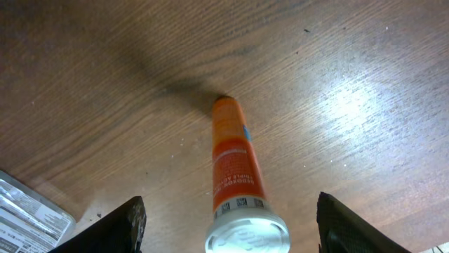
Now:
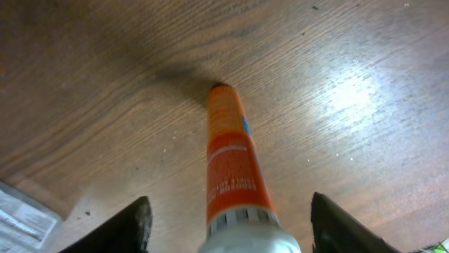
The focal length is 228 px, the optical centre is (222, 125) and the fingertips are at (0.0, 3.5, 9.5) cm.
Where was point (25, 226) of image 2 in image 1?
[44, 226]
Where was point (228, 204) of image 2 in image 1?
[230, 195]
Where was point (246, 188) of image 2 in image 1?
[246, 182]
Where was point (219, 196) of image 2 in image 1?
[223, 189]
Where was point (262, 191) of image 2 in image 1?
[259, 186]
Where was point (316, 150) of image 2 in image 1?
[311, 156]
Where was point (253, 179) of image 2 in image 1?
[252, 176]
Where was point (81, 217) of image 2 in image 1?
[92, 219]
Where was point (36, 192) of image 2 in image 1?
[53, 195]
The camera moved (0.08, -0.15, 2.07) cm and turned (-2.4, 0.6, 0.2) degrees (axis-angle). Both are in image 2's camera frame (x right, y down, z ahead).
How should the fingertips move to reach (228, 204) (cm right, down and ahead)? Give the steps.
Match in image 1: (230, 195)
Lens distortion: small
With the camera's turn undone = (230, 195) rotated by (2.4, -0.6, -0.2) degrees = (228, 185)
Shift in y = 185 - 204 = -19 px
Pixels from centre = 185 - 125 = 60 px
Depth = (focal length * move down - pixels from centre * move ahead) / shift = (228 * (-0.15) - 60 * 2.07) / (-19) = (-34.2 - 124.2) / (-19) = -158.4 / (-19) = 8.3 cm
Right of the camera = (x - centre x) * depth / focal length = (228 - 222) * 8.3 / 228 = 0.2 cm
Down from the camera = (y - centre y) * depth / focal length = (204 - 125) * 8.3 / 228 = 2.9 cm
Offset = (right, down, depth) - fingertips = (0.2, 2.9, 8.3) - (0.0, 3.5, 9.5) = (0.2, -0.6, -1.2) cm
If I closed now, would that point be between the fingertips? maybe
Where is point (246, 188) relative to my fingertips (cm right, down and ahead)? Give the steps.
Match in image 1: (246, 182)
Lens distortion: small
With the camera's turn undone = (246, 182) rotated by (2.4, -0.6, -0.2) degrees = (244, 172)
Shift in y = 172 - 188 = -16 px
Pixels from centre = 172 - 125 = 47 px
Depth = (focal length * move down - pixels from centre * move ahead) / shift = (228 * (-0.15) - 47 * 2.07) / (-16) = (-34.2 - 97.29) / (-16) = -131.49 / (-16) = 8.2 cm
Right of the camera = (x - centre x) * depth / focal length = (246 - 222) * 8.2 / 228 = 0.9 cm
Down from the camera = (y - centre y) * depth / focal length = (188 - 125) * 8.2 / 228 = 2.3 cm
Offset = (right, down, depth) - fingertips = (0.9, 2.3, 8.2) - (0.0, 3.5, 9.5) = (0.9, -1.2, -1.3) cm
If I closed now, would that point be between the fingertips? maybe
